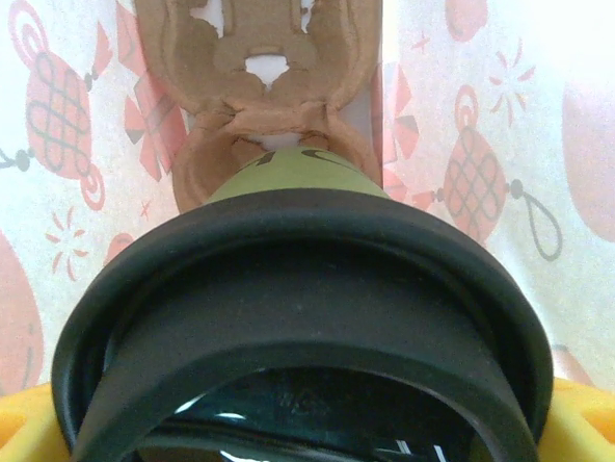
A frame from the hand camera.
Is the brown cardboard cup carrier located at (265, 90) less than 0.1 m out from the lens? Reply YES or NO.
NO
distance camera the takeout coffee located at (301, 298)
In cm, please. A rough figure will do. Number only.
5
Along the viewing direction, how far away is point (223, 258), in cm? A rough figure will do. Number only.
6
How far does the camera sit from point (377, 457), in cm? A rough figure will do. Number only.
7
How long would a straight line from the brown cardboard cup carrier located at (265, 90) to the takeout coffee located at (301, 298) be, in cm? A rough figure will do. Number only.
20
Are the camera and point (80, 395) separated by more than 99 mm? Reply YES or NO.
NO
